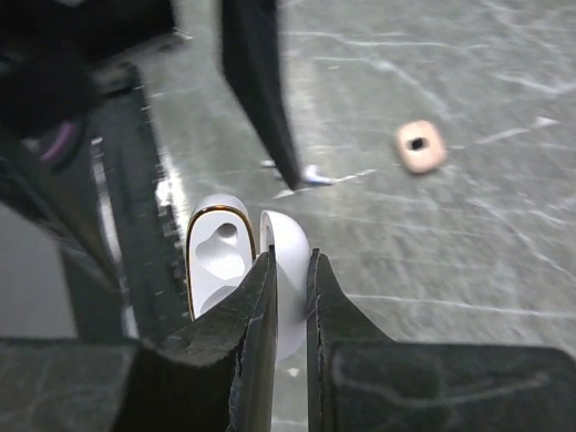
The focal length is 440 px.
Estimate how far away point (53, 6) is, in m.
0.152
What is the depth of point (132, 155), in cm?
45.3
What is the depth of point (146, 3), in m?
0.159
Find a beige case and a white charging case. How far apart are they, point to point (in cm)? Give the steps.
Beige case: at (420, 145), depth: about 45.5 cm
White charging case: at (220, 254), depth: about 15.0 cm
Difference in the image plane: about 16.8 cm
Depth difference = 45.5 - 15.0 = 30.5 cm
Distance = sqrt(difference in the image plane^2 + depth difference^2) = sqrt(16.8^2 + 30.5^2) = 34.8 cm
